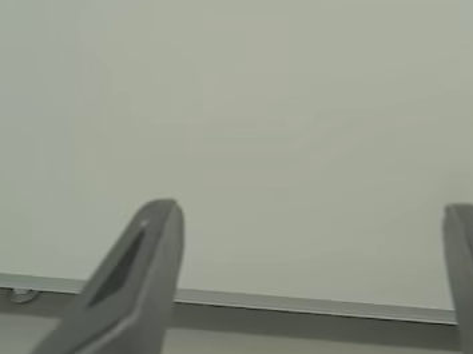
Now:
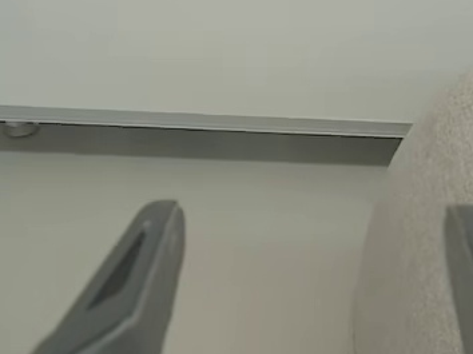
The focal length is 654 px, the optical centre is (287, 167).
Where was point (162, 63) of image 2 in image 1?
[250, 250]
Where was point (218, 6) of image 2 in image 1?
[306, 201]
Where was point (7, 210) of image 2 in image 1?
out of view
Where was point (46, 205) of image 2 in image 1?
out of view
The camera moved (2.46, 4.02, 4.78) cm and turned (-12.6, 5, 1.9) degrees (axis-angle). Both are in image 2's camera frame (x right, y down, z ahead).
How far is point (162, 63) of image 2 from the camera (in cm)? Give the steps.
Match in image 1: (250, 250)
Lens distortion: small
Corrected for the turn = (250, 250) rotated by (12.6, -5, -1.9) degrees = (193, 108)
Disparity in y = 108 − 63 = 45 px
Pixels from centre = 108 − 167 = -59 px
Depth = (focal length × move down − pixels from centre × move ahead) / disparity = (654 × 4.02 − (-59) × 4.78) / 45 = (2629.08 − (-282.02)) / 45 = 2911.1 / 45 = 64.7 cm
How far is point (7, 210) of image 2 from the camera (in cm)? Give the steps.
Match in image 1: out of view, so can't triangulate
Depth by eye ≈ 68.8 cm
